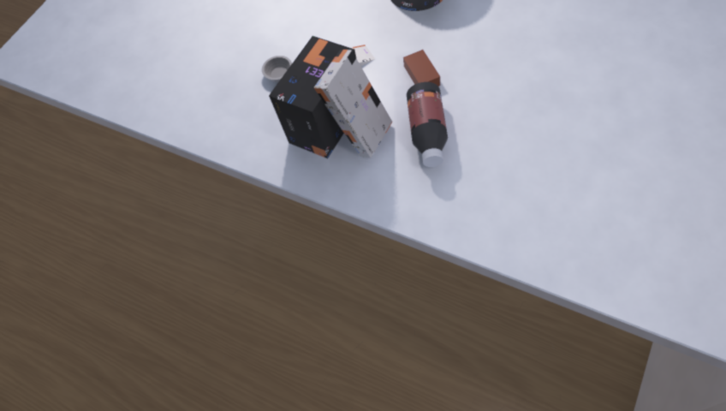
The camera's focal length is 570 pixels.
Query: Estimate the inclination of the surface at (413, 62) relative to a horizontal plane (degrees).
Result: 1 degree.
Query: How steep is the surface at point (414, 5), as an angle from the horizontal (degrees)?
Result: 82 degrees.
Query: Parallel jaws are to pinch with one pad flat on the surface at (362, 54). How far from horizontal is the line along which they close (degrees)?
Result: 71 degrees.
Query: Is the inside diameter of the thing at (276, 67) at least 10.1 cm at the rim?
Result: No.
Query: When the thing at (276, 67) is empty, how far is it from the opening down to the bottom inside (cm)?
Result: 1.6 cm.
